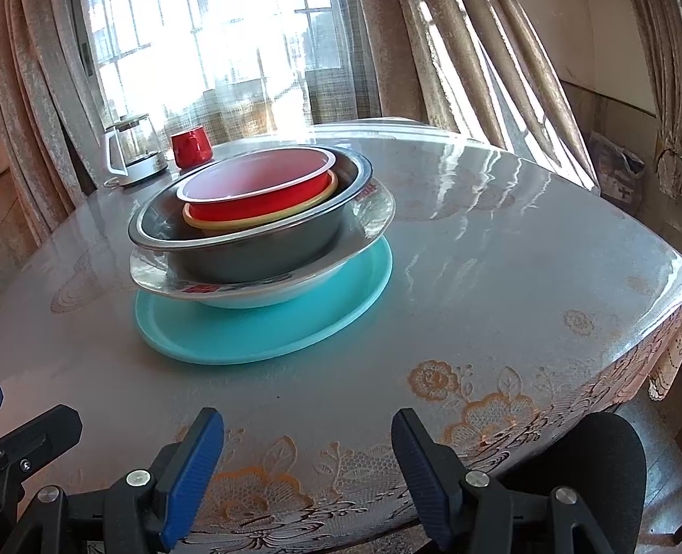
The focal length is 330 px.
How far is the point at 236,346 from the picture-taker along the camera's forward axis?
0.603 feet

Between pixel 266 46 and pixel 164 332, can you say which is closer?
pixel 164 332

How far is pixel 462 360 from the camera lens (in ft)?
0.590

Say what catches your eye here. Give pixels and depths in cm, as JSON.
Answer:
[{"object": "patterned white plate", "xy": [260, 293], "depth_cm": 16.8}, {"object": "table", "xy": [500, 283], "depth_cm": 23.6}, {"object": "yellow bowl", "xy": [260, 221], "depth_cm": 17.4}, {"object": "steel bowl", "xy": [250, 255], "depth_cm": 16.7}]

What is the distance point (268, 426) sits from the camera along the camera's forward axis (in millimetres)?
153

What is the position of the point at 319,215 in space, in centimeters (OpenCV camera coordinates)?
(-1.1, -3.2, 16.9)

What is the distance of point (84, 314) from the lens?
24.6cm

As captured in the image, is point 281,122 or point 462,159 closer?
point 462,159

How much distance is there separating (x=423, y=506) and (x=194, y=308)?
0.201m

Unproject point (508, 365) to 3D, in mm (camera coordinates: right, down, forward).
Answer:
(101, 49, 173)

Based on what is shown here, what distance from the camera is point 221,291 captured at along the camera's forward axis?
6.53 inches

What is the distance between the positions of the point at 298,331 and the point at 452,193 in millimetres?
287

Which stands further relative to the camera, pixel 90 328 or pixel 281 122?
pixel 281 122

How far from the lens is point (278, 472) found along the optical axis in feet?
0.428

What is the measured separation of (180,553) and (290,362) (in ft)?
0.403

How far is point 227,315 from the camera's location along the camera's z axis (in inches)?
8.30

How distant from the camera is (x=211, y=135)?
3.516 ft

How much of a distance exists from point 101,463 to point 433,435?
0.604ft
